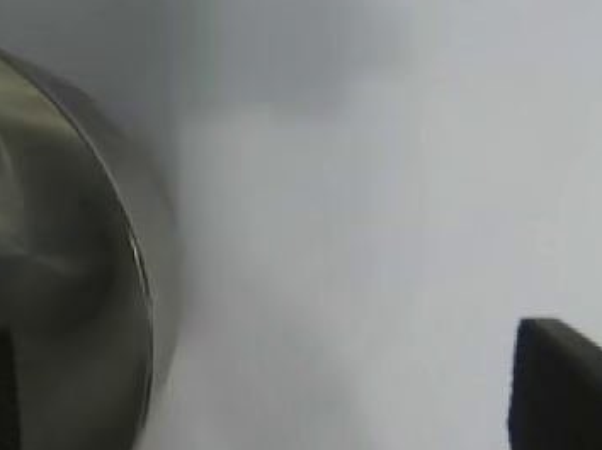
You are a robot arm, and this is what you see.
### How far does the camera sit from the surface at x=177, y=240?
35.6 centimetres

### Determine whether the surface at x=431, y=189 is positioned at a distance of less than 80 centimetres from the camera. Write 1 for yes and 0 for no.
1

### Which object, the surface at x=46, y=238 or the surface at x=599, y=17, has more distance to the camera?
the surface at x=46, y=238

